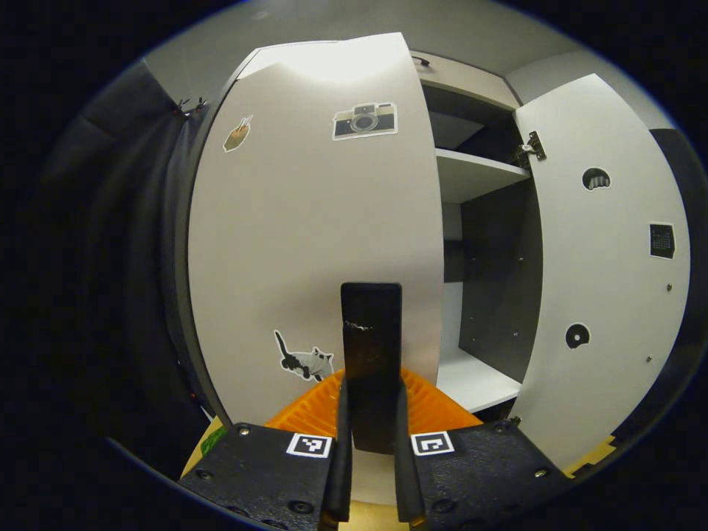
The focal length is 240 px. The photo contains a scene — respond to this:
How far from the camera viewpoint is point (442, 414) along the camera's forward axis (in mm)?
80

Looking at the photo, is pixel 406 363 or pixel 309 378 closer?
pixel 406 363

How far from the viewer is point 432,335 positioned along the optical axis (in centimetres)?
13.7

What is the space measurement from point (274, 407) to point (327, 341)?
0.376 feet

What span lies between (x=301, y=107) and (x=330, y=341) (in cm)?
23.3

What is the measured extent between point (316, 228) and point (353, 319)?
8.4 centimetres

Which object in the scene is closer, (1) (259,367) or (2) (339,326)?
(2) (339,326)

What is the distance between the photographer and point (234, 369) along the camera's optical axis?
0.194 meters

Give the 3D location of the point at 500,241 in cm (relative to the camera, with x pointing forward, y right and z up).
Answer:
(40.5, 29.2, 5.6)

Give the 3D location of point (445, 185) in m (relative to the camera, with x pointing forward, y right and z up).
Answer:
(0.409, 0.176, 0.177)

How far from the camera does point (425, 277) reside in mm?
139

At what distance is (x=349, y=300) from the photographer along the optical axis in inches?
4.27

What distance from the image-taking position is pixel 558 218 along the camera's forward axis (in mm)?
236

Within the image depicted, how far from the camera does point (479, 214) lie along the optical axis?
0.473 metres

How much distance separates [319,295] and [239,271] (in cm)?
8.0

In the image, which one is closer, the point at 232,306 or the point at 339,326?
the point at 339,326

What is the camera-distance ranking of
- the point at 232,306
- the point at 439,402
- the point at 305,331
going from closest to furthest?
the point at 439,402
the point at 305,331
the point at 232,306

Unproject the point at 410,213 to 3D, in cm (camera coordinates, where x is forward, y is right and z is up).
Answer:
(14.4, 3.6, 3.8)

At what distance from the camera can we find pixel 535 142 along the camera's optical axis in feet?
0.788

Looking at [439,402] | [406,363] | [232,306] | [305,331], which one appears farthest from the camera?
[232,306]

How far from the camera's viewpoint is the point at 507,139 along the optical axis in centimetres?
30.8

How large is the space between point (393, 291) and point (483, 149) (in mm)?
488

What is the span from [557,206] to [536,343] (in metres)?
0.248
